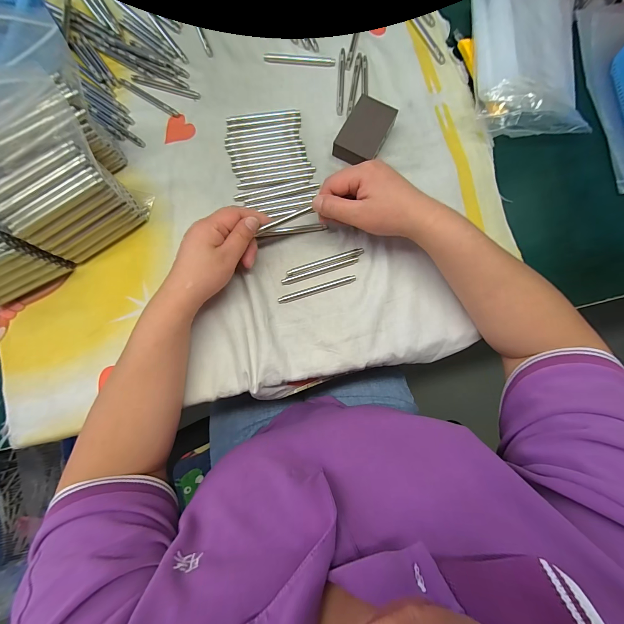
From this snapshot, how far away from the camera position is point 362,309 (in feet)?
1.09

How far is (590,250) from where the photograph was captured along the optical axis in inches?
14.03

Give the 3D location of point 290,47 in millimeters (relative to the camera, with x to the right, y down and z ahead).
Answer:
(-29, -357, 387)

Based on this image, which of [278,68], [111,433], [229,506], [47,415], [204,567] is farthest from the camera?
[278,68]

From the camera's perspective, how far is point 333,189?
0.979ft

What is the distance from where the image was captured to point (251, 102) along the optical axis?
0.38 meters

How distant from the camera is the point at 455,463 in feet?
0.73

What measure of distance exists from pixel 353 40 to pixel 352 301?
13.93 inches

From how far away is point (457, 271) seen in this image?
29.2 centimetres

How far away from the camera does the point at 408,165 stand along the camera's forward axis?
357mm

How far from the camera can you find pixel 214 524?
0.22 m

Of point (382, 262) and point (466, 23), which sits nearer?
point (382, 262)

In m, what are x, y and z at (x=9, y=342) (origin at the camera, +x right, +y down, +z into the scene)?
(-0.348, 0.035, 0.330)

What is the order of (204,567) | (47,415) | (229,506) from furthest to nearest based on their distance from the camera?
(47,415) > (229,506) > (204,567)

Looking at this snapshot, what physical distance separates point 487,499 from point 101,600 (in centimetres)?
24.8

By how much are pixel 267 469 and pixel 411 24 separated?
1.901 feet

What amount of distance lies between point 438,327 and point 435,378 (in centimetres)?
88.7

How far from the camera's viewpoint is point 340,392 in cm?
48.8

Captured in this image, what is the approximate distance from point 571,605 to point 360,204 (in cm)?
29.0

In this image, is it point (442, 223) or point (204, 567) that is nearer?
point (204, 567)

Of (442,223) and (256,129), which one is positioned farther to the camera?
(256,129)

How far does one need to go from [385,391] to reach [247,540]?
0.32 m

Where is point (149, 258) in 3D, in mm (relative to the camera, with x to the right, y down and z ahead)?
(-195, -64, 345)
